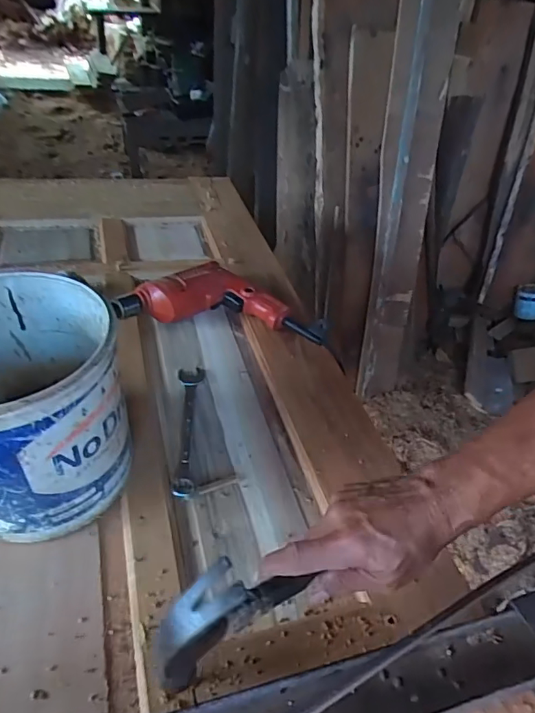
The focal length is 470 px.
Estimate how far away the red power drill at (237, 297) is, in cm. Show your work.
Edge pixels: (111, 301), (324, 329)
True size across the view ≈ 32.8 cm
Size in pixels = √((324 − 111)² + (329 − 301)²) = 215 px
Depth = focal length × true size / size in pixels = 470 × 32.8 / 215 = 71.7 cm
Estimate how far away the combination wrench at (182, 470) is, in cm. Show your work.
Edge pixels: (192, 371), (184, 498)
True size across the view ≈ 15.3 cm
Size in pixels = √((192 − 184)² + (498 − 371)²) = 127 px
Depth = focal length × true size / size in pixels = 470 × 15.3 / 127 = 56.6 cm
